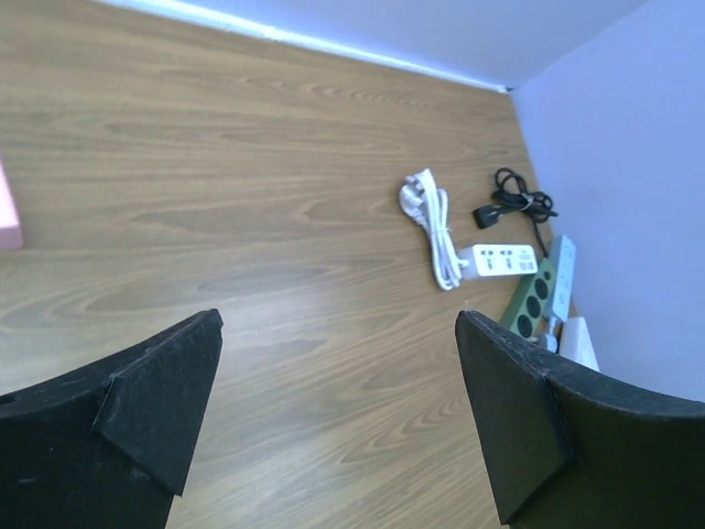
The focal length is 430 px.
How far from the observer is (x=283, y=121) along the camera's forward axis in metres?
0.530

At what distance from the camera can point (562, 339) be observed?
74.5 centimetres

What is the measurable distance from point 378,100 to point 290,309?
35.5 cm

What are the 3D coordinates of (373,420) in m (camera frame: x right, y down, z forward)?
(0.021, 0.174, 0.500)

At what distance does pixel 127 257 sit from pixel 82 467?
0.356 meters

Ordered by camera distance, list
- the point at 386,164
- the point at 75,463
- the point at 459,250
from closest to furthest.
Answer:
the point at 75,463, the point at 386,164, the point at 459,250

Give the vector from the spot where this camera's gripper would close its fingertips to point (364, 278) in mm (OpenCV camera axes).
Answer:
(16, -7, 394)

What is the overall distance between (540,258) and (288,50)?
0.557 m

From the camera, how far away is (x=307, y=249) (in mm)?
505

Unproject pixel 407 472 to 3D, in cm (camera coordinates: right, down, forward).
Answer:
(6.1, 23.9, 50.8)

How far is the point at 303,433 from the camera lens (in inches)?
17.55

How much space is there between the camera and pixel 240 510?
1.287 ft

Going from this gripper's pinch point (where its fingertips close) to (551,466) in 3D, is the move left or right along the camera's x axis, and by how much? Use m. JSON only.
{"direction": "right", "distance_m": 0.043}

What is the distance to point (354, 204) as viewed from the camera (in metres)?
0.563

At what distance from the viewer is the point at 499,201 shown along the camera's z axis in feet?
2.431

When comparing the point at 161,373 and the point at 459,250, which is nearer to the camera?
the point at 161,373

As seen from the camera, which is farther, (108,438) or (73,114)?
(73,114)

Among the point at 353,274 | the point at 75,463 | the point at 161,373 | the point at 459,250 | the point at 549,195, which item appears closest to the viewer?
the point at 75,463

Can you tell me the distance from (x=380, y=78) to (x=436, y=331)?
0.389 metres

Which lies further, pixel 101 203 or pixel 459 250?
pixel 459 250

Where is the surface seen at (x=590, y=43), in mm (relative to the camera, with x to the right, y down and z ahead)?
(423, -408, 765)

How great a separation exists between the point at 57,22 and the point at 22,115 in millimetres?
107

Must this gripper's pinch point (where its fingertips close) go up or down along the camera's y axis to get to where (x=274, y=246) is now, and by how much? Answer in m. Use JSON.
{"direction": "up", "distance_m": 0.043}

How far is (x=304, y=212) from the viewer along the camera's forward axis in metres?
0.516

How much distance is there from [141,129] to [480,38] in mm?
539

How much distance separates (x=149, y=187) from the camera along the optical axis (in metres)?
0.417

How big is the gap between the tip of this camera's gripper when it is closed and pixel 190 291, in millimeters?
307
